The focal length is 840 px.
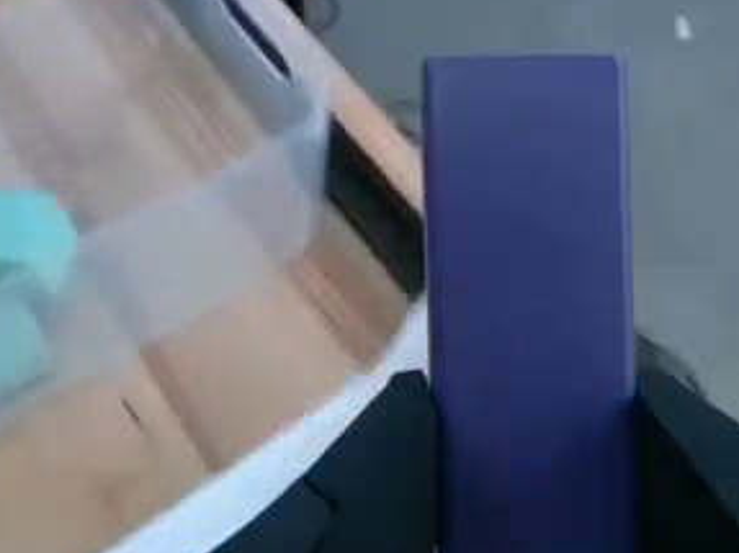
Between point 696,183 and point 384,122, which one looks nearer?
point 384,122

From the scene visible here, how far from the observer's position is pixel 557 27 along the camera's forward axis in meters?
1.600

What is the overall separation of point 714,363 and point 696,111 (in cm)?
50.7

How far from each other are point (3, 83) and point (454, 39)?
1.294m

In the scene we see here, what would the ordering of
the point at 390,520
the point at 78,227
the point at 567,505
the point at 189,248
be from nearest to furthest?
the point at 390,520
the point at 567,505
the point at 189,248
the point at 78,227

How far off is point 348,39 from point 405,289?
1341mm

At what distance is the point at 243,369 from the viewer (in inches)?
12.51

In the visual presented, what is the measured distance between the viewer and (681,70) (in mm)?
1536

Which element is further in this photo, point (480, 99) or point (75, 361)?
point (75, 361)

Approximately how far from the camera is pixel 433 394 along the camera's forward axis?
97 millimetres

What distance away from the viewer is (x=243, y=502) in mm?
253

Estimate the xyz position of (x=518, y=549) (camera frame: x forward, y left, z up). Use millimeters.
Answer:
(92, -17, -30)

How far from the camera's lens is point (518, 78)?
0.092 metres

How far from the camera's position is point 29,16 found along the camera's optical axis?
1.348 feet

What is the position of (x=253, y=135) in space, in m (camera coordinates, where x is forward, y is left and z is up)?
(0.373, 0.050, 0.062)

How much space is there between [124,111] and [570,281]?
32.5cm

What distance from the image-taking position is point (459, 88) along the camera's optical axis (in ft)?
0.306
